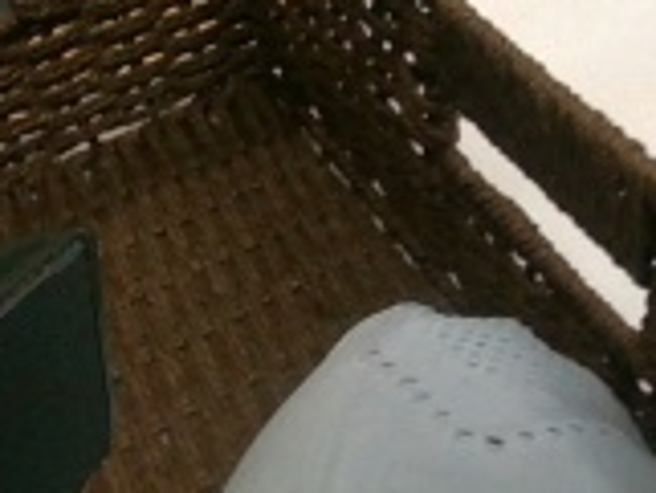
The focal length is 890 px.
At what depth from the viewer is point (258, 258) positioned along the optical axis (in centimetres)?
31.6

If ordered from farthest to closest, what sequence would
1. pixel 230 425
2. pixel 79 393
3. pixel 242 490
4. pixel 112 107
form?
pixel 112 107
pixel 230 425
pixel 242 490
pixel 79 393

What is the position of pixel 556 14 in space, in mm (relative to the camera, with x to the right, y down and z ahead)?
(106, -108, 398)

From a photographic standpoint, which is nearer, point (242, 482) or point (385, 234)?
point (242, 482)

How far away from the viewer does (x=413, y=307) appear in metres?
0.204

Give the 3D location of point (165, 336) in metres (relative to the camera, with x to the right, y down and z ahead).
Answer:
(-0.052, 0.029, 0.299)

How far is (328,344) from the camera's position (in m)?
0.288

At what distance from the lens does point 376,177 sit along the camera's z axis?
315mm

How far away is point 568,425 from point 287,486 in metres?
0.057

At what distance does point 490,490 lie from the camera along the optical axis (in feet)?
0.522

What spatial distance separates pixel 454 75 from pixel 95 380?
148 millimetres

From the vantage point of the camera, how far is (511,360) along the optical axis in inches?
7.39

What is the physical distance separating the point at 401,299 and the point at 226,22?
136 mm

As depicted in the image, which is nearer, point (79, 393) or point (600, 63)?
point (79, 393)

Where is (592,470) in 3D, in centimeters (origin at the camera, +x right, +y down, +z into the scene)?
(5.1, 4.3, 16.5)

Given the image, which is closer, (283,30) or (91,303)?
(91,303)

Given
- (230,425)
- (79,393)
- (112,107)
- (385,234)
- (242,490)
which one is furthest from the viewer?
(112,107)

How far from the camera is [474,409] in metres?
0.175

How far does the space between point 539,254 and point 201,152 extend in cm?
17.5

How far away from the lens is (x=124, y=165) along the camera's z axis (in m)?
0.356

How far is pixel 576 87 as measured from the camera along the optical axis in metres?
0.361

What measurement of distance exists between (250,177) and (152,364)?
86 millimetres

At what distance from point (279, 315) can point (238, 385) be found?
28 millimetres
